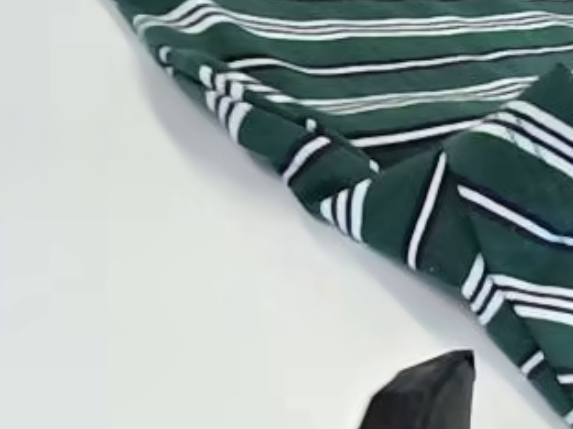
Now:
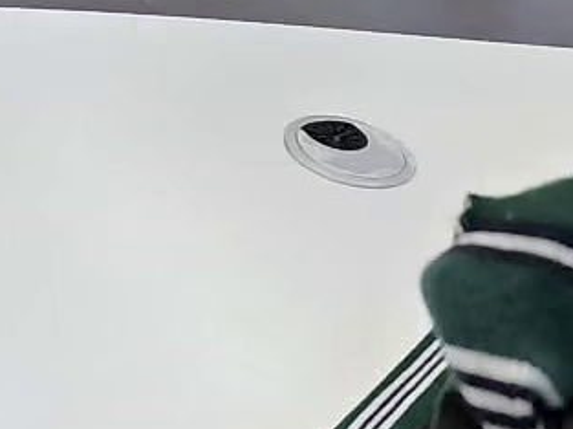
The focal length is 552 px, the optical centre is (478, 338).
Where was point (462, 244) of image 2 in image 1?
moved
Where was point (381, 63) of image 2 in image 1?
out of view
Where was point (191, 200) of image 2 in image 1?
out of view
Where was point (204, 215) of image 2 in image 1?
out of view
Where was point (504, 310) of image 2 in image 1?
moved
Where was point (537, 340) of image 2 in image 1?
moved
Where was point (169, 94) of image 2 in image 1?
out of view
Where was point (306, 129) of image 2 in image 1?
out of view
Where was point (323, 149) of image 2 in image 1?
out of view
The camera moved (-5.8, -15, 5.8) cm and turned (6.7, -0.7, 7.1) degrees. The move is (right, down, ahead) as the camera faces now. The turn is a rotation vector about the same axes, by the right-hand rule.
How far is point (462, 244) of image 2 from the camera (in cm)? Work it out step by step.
Match in image 1: it moved, so can't triangulate
Depth ≈ 7.4 cm
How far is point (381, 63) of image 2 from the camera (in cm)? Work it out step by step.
Match in image 1: out of view, so can't triangulate
Depth ≈ 42.1 cm
